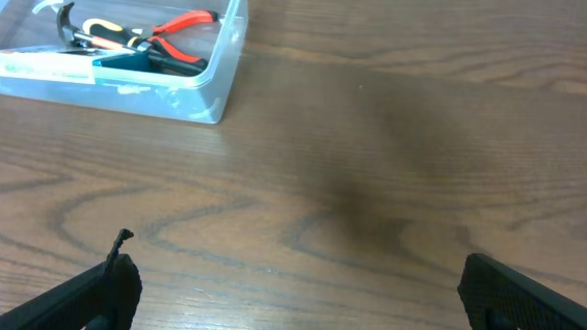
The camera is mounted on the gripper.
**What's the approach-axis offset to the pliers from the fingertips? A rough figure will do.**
Around 0.34 m

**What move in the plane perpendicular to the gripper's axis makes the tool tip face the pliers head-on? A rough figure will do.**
Left 0.18 m; up 0.03 m

